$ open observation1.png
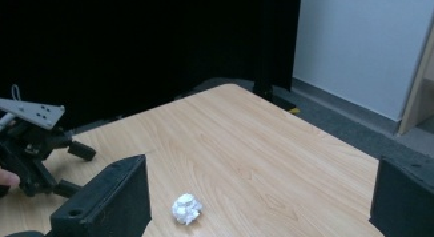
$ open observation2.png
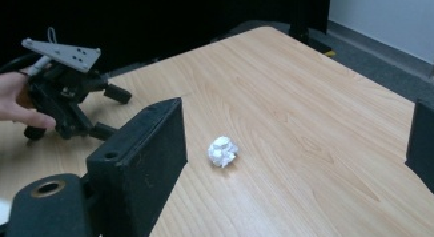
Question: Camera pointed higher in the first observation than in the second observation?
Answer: yes

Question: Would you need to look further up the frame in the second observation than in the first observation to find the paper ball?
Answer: yes

